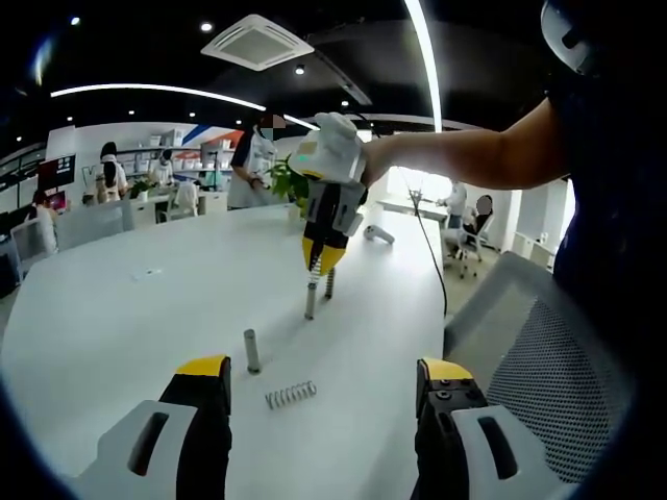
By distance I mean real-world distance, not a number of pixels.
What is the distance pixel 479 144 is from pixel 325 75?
413.8cm

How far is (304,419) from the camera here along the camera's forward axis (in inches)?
6.67

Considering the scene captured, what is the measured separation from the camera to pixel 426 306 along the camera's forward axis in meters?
0.395

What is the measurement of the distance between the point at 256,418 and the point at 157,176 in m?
4.352

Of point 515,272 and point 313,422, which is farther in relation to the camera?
point 515,272

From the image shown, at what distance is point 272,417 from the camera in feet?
0.546

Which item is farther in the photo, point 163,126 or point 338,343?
point 163,126

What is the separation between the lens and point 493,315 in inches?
9.73

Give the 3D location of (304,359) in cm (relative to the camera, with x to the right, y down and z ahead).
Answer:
(-3.1, 12.4, 24.9)

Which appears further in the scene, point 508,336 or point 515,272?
point 515,272

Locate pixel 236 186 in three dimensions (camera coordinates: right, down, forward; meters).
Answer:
(-0.698, -0.527, 1.471)

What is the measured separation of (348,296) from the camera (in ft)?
1.363

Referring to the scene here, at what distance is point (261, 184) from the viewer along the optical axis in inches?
57.28

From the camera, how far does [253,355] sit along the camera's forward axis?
21.0 cm

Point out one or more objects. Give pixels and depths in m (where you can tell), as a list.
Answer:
- loose spring (291, 394): 0.197 m
- mesh chair (542, 354)
- bare pin (251, 349): 0.206 m

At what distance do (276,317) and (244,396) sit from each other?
0.503ft

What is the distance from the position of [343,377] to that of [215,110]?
19.517ft

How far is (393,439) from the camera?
0.492 ft
